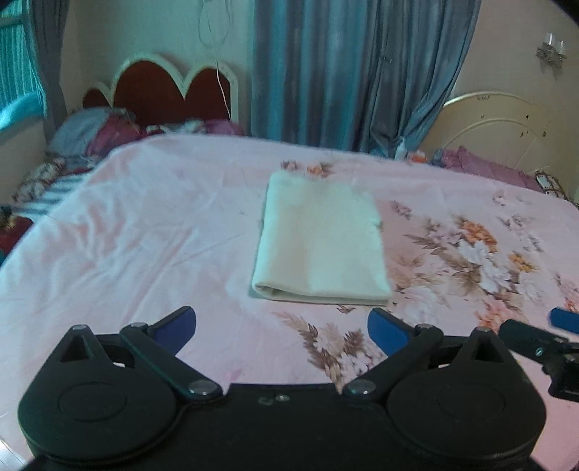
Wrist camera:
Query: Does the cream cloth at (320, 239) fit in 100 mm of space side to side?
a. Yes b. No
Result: b.
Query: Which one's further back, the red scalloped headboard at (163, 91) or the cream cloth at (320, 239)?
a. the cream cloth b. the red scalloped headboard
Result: b.
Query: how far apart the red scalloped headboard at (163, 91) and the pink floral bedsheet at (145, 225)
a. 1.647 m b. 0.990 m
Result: a.
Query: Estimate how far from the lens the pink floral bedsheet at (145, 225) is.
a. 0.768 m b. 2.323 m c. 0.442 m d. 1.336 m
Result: c.
